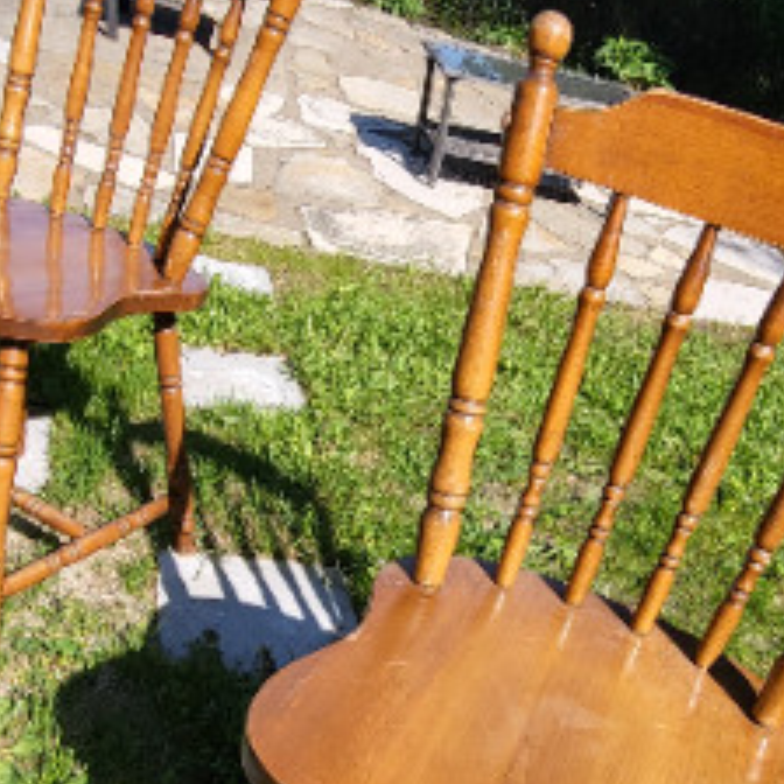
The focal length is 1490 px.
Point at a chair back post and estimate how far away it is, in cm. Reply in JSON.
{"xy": [491, 295], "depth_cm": 119.3}
